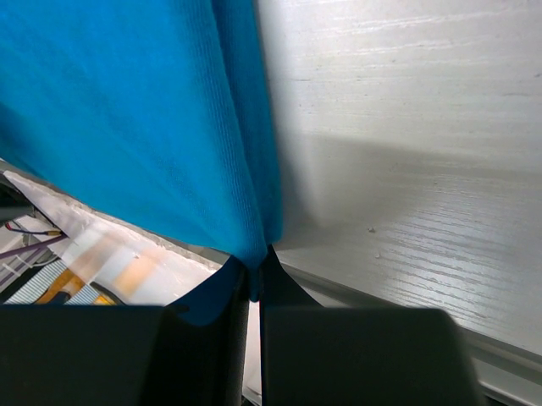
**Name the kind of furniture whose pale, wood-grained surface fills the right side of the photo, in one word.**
Table

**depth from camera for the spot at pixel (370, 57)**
6.5 centimetres

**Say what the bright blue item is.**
It is a piece of soft fabric, possibly a garment, with a ribbed-looking band.

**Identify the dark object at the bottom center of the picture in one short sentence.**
It is a black gripper with two fingers pinching together.

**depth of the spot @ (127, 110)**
12.3 centimetres

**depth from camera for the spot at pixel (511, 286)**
8.7 centimetres

